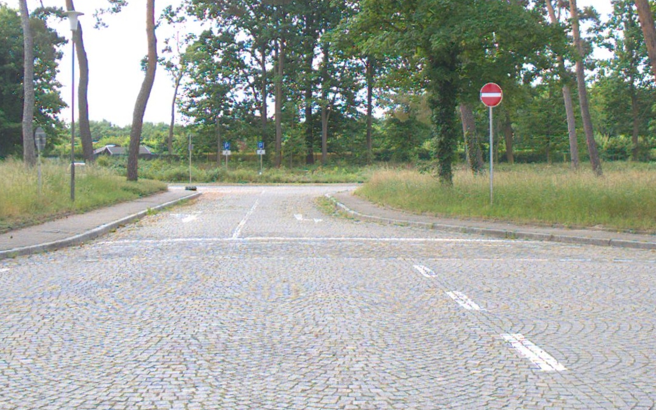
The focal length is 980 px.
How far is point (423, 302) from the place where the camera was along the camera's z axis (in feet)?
34.7

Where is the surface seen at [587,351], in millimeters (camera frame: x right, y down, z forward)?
(2070, 1104, 7845)

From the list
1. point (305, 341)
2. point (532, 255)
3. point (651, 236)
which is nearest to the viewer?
point (305, 341)

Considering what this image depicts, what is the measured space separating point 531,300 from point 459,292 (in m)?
0.95

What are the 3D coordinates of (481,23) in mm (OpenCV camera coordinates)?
(4168, -4690, 26360)

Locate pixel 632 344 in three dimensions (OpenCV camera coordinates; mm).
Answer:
(2518, 1097, 8160)

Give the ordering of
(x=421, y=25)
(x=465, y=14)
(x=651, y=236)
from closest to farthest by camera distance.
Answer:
(x=651, y=236), (x=465, y=14), (x=421, y=25)

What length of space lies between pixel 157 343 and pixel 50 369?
113 centimetres

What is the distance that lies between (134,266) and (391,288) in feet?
13.7

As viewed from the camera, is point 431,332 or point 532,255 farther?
point 532,255

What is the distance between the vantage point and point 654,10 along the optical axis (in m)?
31.9

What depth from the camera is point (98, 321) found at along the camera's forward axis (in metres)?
9.17

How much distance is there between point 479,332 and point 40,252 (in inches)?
436

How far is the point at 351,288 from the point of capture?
38.1ft

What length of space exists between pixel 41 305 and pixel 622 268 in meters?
8.12

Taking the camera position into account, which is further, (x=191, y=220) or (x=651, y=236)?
(x=191, y=220)

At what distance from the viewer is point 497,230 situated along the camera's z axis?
22.0 m

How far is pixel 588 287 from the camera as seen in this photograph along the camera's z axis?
11.9 metres

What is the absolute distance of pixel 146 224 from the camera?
2417 centimetres

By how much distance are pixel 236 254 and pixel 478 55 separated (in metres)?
18.8

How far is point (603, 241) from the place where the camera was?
19631 millimetres

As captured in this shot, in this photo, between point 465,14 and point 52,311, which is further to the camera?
point 465,14

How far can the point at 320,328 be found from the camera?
875cm
